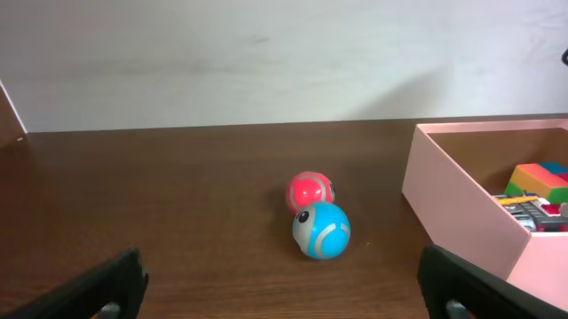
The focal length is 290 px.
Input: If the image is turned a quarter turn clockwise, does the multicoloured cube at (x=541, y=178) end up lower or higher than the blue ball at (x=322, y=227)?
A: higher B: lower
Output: B
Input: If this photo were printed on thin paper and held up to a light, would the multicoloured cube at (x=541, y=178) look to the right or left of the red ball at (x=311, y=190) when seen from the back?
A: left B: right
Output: A
